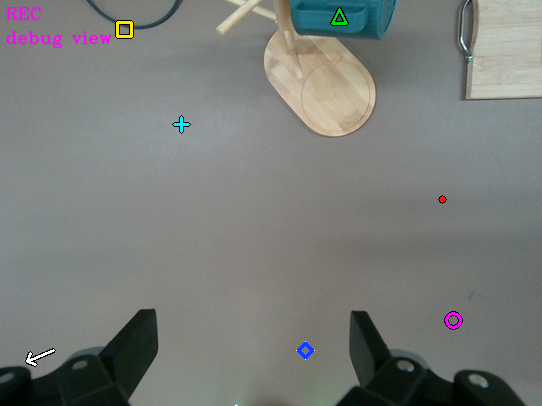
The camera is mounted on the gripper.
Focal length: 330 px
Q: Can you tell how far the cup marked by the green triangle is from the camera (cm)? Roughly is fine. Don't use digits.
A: Thirty-three centimetres.
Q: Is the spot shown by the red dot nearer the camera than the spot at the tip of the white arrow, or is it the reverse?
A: The spot shown by the red dot.
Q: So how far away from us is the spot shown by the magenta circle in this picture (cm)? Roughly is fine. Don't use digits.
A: Sixty-two centimetres.
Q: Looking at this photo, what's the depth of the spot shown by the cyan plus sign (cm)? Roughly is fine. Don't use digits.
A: Sixty-one centimetres.
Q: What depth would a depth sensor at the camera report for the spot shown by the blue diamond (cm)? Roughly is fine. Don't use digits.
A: Sixty-five centimetres.
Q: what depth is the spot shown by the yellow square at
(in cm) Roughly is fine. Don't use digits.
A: Fifty-nine centimetres.
